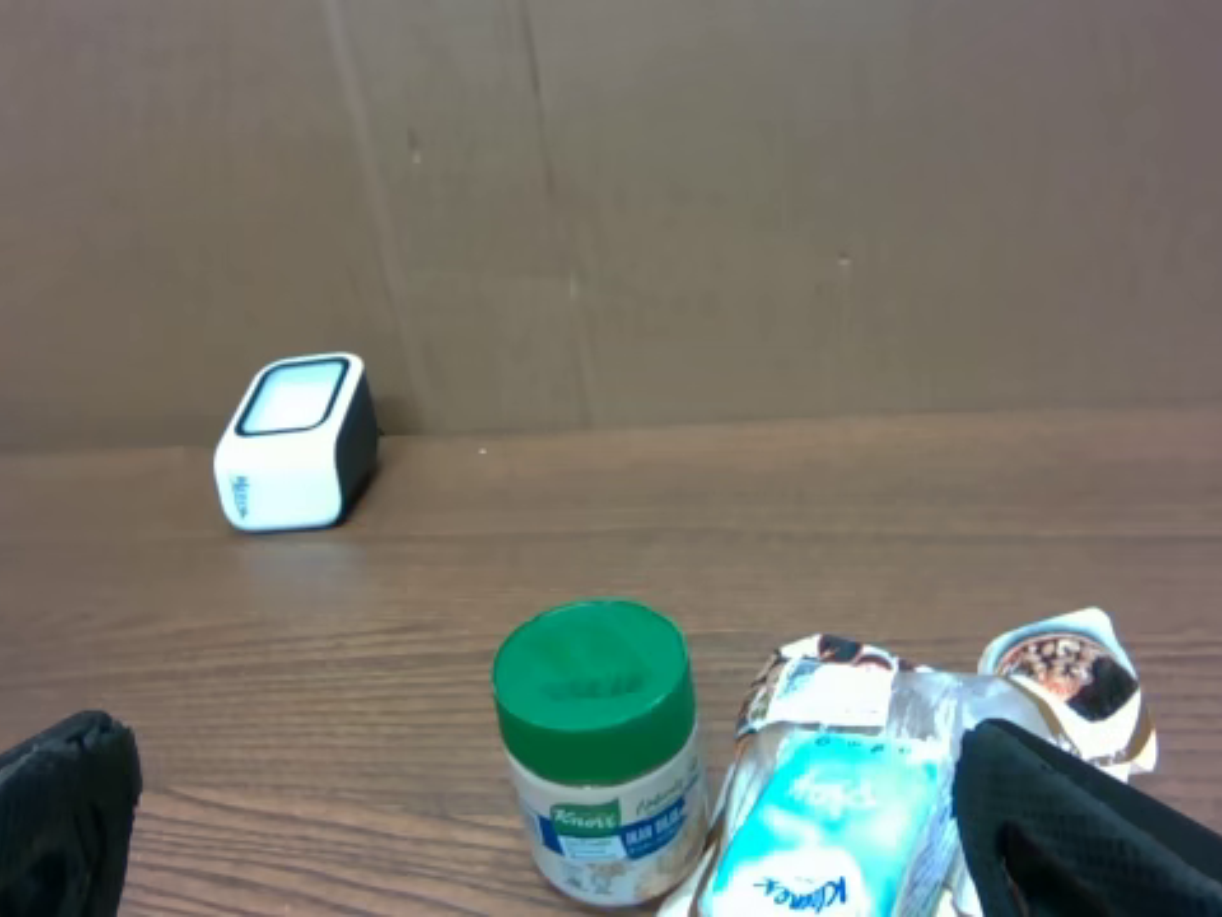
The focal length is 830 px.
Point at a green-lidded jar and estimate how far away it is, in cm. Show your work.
Pixel: (589, 673)
Endpoints: (512, 766), (698, 739)
Apparent span = √((698 - 512)² + (766 - 739)²) = 188 px
Actual span ≈ 5.9 cm
Distance = focal length × actual span / apparent span = 830 × 5.9 / 188 = 26.0 cm
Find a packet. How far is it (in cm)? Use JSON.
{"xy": [833, 841], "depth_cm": 21.7}
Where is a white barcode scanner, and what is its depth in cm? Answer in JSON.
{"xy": [296, 457], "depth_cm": 55.5}
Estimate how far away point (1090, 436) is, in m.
0.522
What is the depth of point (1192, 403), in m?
0.540
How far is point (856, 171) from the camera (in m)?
0.538
